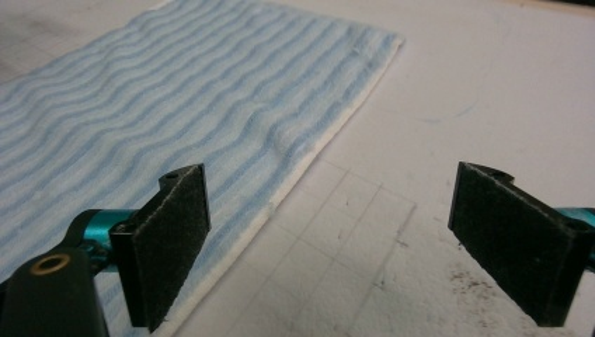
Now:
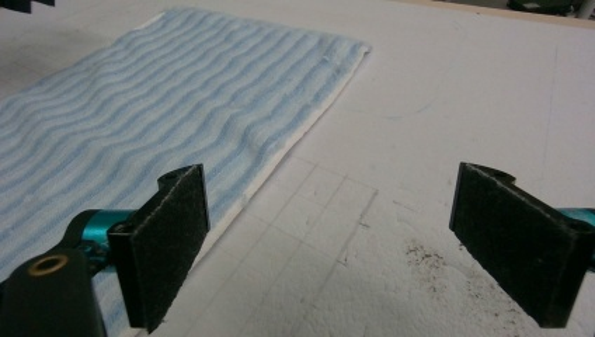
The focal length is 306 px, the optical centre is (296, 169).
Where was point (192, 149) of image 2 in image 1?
[213, 147]
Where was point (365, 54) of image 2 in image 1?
[399, 47]
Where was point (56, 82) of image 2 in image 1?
[67, 64]
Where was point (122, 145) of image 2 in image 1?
[138, 139]
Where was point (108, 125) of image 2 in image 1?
[122, 116]
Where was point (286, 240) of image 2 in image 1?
[317, 257]
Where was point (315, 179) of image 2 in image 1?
[347, 187]
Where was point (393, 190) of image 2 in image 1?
[434, 204]
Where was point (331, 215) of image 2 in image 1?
[366, 230]
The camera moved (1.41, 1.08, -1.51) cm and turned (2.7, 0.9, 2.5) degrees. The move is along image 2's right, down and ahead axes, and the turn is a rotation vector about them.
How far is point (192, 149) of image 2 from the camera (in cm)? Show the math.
Same point in image 1: (213, 147)
Lens distortion: small
With the camera's turn undone = (213, 147) rotated by (-2.7, -0.9, -2.5) degrees = (207, 165)
Parallax in y = 165 − 149 = 16 px
Pixels from centre = 165 − 169 = -4 px
Depth = (focal length × move down − pixels from centre × move ahead) ÷ parallax = (306 × 1.08 − (-4) × (-1.51)) ÷ 16 = (330.48 − 6.04) ÷ 16 = 324.44 ÷ 16 = 20.3 cm
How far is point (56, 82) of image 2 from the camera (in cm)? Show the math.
Same point in image 1: (67, 64)
Lens distortion: small
With the camera's turn undone = (67, 64) rotated by (-2.7, -0.9, -2.5) degrees = (59, 89)
Parallax in y = 89 − 82 = 7 px, too small to triangulate
Depth ≈ 27.8 cm
